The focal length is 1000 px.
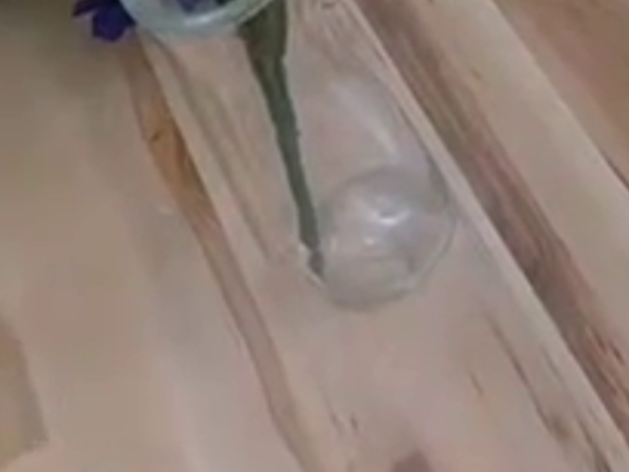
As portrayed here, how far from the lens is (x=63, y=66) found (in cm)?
46.3

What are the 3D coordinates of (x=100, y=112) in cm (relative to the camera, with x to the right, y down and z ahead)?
(-9.2, -5.2, 44.1)

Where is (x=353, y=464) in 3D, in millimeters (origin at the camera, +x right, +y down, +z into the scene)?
(13, 76, 326)

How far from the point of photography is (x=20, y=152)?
44.7cm

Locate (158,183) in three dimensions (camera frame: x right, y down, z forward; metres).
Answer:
(-0.063, -0.020, 0.411)

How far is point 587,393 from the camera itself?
31.0 centimetres

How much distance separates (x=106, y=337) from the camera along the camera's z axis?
38.4 cm

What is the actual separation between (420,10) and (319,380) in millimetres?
156

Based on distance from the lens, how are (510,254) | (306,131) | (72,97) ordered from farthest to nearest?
(72,97), (510,254), (306,131)

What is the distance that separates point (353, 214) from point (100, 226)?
0.108 metres

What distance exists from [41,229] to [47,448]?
0.097 meters

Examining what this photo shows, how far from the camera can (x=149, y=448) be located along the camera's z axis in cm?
35.5

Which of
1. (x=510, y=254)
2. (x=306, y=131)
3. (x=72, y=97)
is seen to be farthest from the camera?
(x=72, y=97)

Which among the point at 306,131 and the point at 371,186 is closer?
the point at 306,131

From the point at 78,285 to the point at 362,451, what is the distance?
0.142m

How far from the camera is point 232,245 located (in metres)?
0.384

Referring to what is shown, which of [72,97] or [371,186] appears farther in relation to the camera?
[72,97]

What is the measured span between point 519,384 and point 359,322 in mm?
62

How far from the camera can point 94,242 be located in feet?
1.341

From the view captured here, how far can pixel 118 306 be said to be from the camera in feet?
1.278

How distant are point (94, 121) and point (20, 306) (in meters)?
0.087

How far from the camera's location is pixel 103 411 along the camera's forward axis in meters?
0.369
